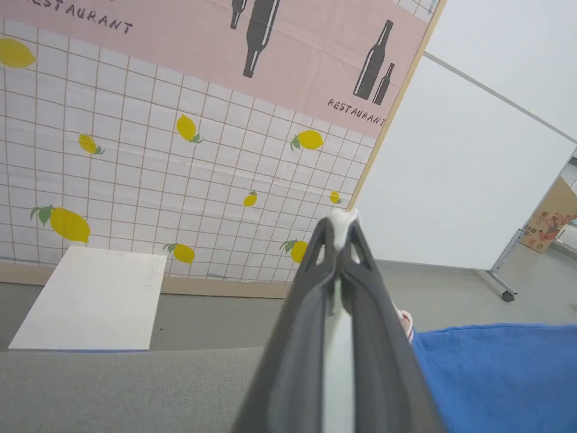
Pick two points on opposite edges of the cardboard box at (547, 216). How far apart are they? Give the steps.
Physical size ≈ 52.2 cm
Endpoints: (520, 242), (574, 193)
Size in the image = √((574 − 520)² + (242 − 193)²) = 73 px
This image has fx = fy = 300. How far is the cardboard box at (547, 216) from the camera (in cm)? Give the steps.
Depth = focal length × physical size / size in the image = 300 × 52.2 / 73 = 214.5 cm
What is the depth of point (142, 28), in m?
0.49
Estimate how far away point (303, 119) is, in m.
0.66
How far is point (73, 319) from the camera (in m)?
0.51
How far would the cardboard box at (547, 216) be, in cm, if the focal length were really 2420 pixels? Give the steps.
Depth = focal length × physical size / size in the image = 2420 × 52.2 / 73 = 1730.5 cm
